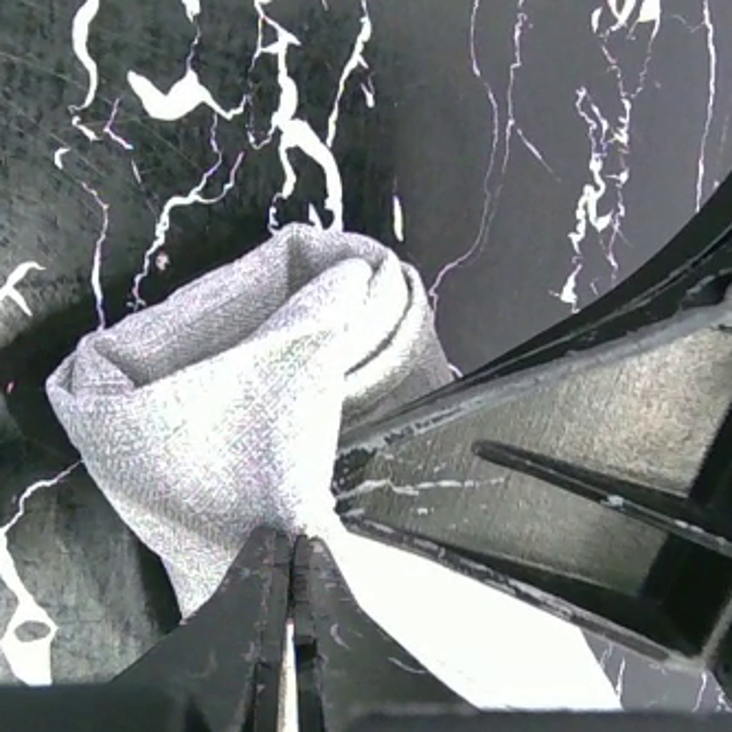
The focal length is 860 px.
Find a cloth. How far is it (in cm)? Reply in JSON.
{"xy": [204, 408], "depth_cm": 14.5}
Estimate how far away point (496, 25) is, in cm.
20.5
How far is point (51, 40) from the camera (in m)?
0.147
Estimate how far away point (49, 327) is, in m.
0.158
